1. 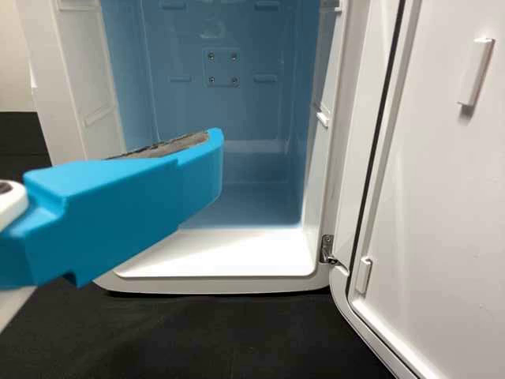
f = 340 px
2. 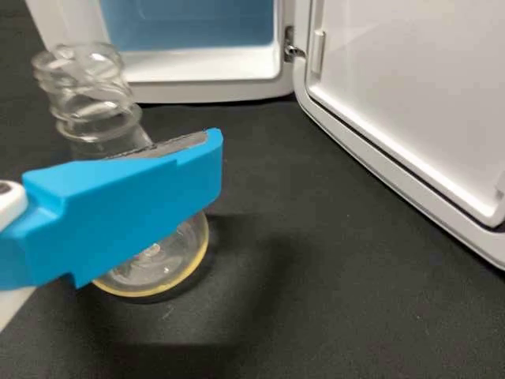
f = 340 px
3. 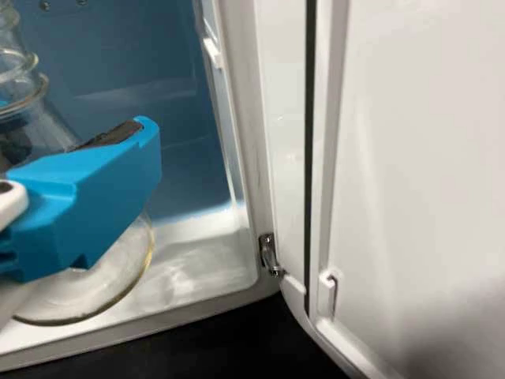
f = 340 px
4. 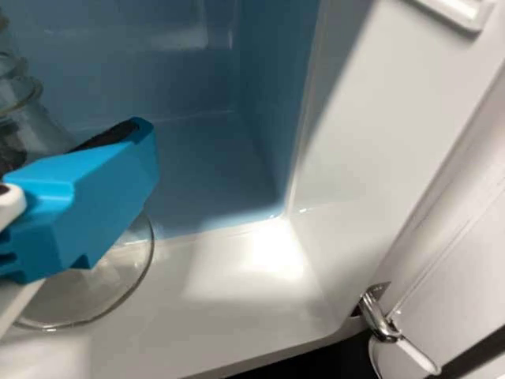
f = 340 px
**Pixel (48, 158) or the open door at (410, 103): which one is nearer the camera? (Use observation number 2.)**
open door at (410, 103)

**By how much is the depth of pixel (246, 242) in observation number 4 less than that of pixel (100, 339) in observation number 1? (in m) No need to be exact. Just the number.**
0.12

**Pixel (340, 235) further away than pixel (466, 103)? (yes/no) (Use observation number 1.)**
Yes.

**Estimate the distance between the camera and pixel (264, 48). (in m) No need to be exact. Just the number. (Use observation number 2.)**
0.43

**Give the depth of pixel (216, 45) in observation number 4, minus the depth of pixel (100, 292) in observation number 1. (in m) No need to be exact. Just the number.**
-0.12

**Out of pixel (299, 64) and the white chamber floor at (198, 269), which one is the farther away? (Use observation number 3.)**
white chamber floor at (198, 269)

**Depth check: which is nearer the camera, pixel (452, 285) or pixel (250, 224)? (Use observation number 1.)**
pixel (452, 285)

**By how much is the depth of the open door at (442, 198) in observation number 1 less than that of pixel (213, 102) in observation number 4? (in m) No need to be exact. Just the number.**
0.07

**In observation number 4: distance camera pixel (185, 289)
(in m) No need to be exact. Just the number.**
0.20

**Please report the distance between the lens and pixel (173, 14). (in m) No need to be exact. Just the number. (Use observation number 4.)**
0.25

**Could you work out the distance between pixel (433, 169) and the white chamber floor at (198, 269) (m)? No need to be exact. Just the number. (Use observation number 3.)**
0.20

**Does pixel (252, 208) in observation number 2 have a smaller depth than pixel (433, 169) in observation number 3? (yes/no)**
No.

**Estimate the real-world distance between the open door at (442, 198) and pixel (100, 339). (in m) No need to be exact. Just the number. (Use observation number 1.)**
0.32

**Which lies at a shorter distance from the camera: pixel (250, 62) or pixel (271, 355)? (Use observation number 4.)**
pixel (271, 355)

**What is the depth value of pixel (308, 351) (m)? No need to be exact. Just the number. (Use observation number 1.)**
0.32

